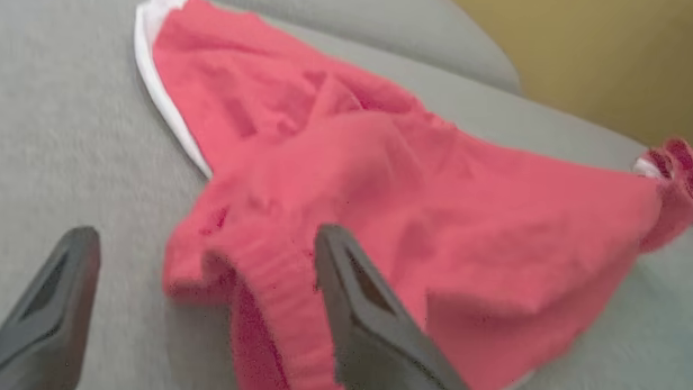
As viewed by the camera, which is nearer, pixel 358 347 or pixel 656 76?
pixel 358 347

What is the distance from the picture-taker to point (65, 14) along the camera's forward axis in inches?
11.19

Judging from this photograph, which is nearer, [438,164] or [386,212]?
[386,212]

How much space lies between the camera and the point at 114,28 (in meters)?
0.294

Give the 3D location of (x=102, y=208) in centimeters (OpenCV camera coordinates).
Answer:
(-8.9, 0.5, 19.1)

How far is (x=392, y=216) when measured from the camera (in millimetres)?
233

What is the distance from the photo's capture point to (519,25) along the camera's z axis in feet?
3.093

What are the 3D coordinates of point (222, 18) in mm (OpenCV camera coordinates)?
(-72, -105, 319)

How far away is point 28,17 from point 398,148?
0.203 m

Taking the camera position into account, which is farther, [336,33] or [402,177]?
[336,33]

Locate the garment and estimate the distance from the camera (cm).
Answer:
(441, 219), 24.8 cm

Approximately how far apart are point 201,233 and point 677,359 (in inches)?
10.46

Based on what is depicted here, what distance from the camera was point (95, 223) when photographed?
0.607 feet

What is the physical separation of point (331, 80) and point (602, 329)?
179 mm

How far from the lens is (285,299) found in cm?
13.8

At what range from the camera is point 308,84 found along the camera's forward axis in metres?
0.285

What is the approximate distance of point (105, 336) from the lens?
0.522 feet

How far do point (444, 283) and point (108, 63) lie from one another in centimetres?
19.0
